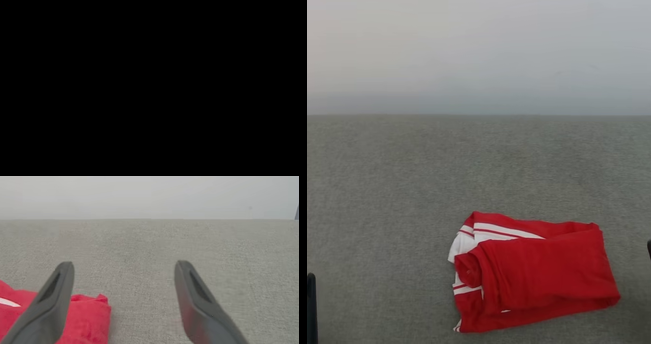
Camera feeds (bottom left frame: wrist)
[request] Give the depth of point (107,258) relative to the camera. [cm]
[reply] approx. 36.9 centimeters
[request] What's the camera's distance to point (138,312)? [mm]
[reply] approx. 286 millimeters
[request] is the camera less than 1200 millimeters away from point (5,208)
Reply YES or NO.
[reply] YES
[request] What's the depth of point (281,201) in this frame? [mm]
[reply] approx. 623 millimeters
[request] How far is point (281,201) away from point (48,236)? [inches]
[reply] approx. 21.3 inches
